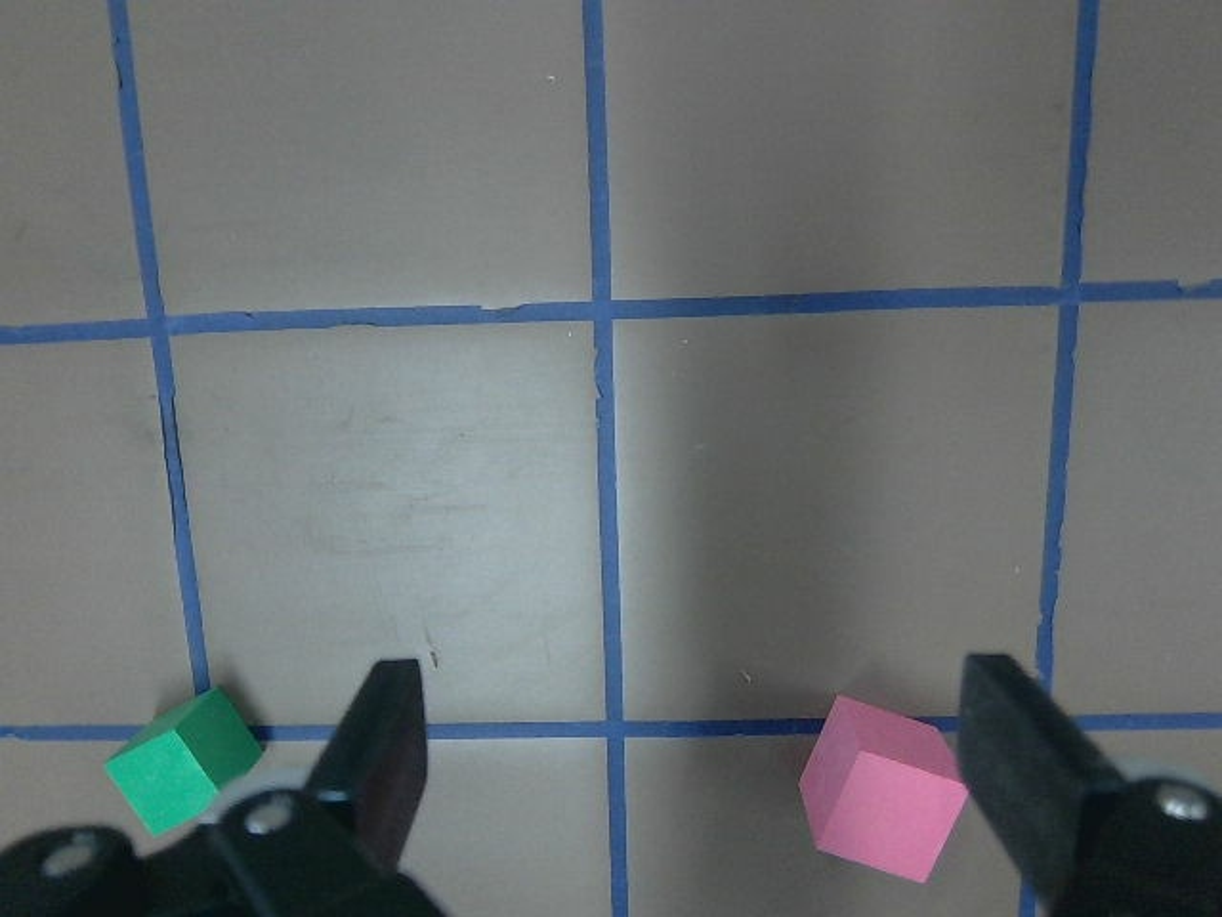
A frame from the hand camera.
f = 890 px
What would you say the width of the pink cube seen at (884, 793) is?
Options: 44 mm | 84 mm
-> 84 mm
